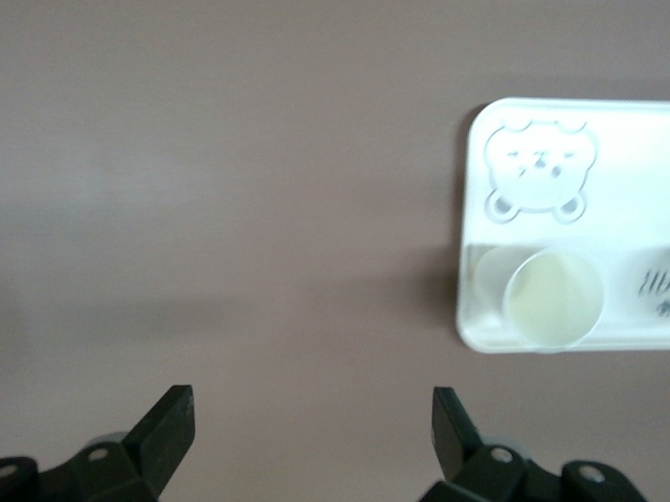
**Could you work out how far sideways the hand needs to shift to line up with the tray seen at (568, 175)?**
21.3 cm right.

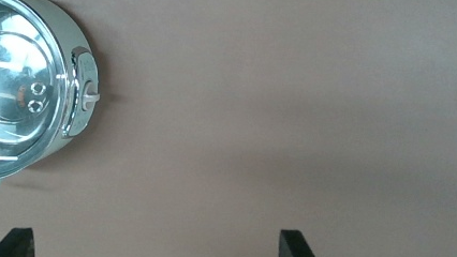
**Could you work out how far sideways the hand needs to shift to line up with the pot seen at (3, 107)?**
22.5 cm left.

